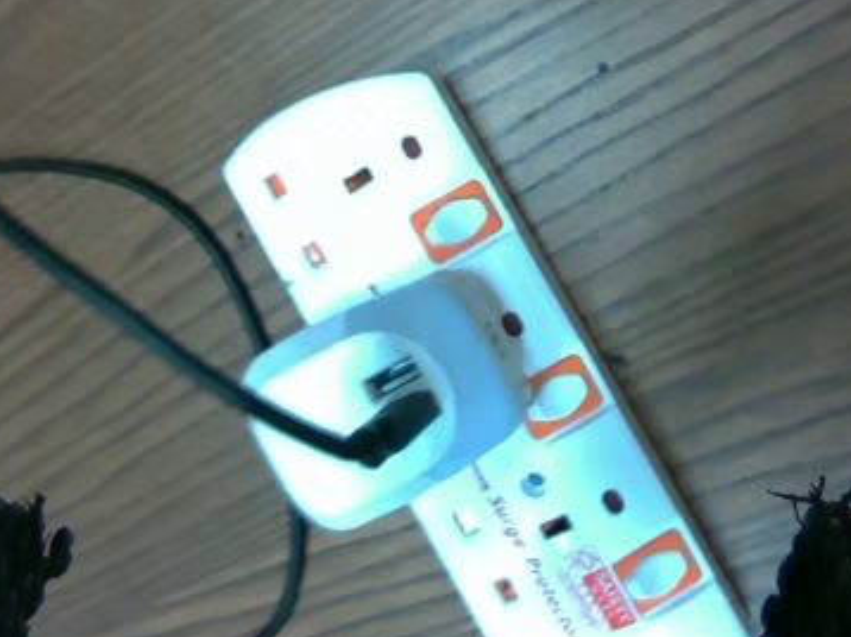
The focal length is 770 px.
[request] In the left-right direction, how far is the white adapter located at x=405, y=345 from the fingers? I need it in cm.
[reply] 0.4 cm to the left
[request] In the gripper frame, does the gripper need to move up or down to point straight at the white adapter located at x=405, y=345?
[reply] down
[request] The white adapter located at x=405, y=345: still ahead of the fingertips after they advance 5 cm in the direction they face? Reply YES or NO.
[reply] YES
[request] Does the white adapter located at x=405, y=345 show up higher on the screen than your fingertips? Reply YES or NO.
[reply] YES
